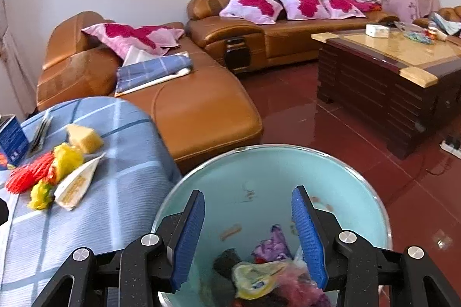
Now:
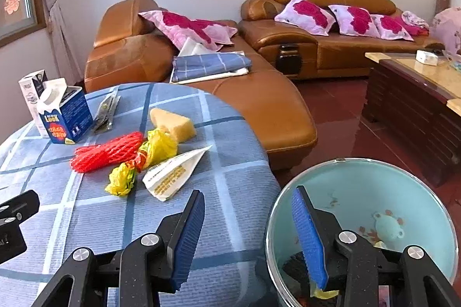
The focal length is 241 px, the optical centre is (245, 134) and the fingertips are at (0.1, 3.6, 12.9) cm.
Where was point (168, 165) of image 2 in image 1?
[72, 176]
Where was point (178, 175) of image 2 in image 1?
[79, 185]
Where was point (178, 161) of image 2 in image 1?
[78, 171]
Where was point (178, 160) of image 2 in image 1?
[78, 170]
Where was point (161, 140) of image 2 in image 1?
[67, 154]
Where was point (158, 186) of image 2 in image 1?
[64, 197]
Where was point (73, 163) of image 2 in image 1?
[7, 186]
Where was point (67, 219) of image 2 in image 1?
[6, 236]
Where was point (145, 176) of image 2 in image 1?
[57, 189]
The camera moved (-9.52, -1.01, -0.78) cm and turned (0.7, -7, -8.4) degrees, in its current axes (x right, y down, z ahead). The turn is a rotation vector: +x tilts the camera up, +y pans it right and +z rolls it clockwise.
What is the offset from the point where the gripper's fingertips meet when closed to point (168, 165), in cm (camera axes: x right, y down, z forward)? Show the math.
Same point in image 1: (72, 176)
Lens distortion: too large to triangulate
Estimated depth ≈ 25.4 cm
Right of the camera ≈ -8.5 cm
Down from the camera ≈ 3.4 cm
Offset = (right, down, depth) - fingertips = (-8.5, 3.4, 25.4) - (0.1, 3.6, 12.9) = (-8.6, -0.2, 12.5) cm
Would closing now pinch that exact spot? no
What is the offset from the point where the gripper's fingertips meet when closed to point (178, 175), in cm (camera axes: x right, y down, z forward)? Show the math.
Same point in image 1: (79, 185)
Lens distortion: too large to triangulate
Estimated depth ≈ 25.0 cm
Right of the camera ≈ -7.3 cm
Down from the camera ≈ 4.5 cm
Offset = (right, down, depth) - fingertips = (-7.3, 4.5, 25.0) - (0.1, 3.6, 12.9) = (-7.4, 0.9, 12.1) cm
Would closing now pinch that exact spot? no
